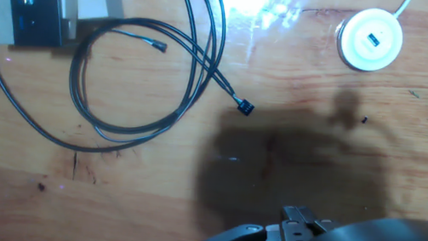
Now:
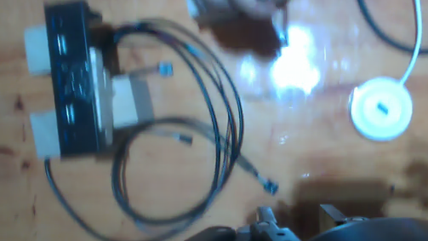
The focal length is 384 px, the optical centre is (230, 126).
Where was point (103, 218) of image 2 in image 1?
[58, 120]
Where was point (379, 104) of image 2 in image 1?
[371, 35]
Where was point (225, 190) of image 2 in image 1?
[197, 105]
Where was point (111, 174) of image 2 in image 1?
[70, 73]
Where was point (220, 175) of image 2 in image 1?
[194, 90]
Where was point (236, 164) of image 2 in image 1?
[212, 80]
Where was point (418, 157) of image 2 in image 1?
[393, 94]
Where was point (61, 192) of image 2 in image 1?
[9, 87]
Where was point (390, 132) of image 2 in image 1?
[375, 65]
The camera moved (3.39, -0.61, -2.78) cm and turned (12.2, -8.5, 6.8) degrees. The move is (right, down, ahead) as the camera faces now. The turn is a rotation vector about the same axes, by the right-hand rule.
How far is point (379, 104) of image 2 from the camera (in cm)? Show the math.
Match in image 1: (371, 35)
Lens distortion: small
Corrected for the turn = (371, 35) rotated by (-12.2, 8.5, -6.8) degrees = (426, 95)
Parallax in x = 426 - 379 = 47 px
Pixels from centre = 426 - 230 = 196 px
Depth = (focal length * move right - pixels from centre * move ahead) / parallax = (384 * 3.39 - 196 * (-2.78)) / 47 = (1301.76 - (-544.88)) / 47 = 1846.64 / 47 = 39.3 cm
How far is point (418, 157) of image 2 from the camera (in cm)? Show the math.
Match in image 1: (393, 94)
Lens distortion: small
Corrected for the turn = (393, 94) rotated by (-12.2, 8.5, -6.8) degrees = (465, 153)
Parallax in x = 465 - 418 = 47 px
Pixels from centre = 465 - 230 = 235 px
Depth = (focal length * move right - pixels from centre * move ahead) / parallax = (384 * 3.39 - 235 * (-2.78)) / 47 = (1301.76 - (-653.3)) / 47 = 1955.06 / 47 = 41.6 cm
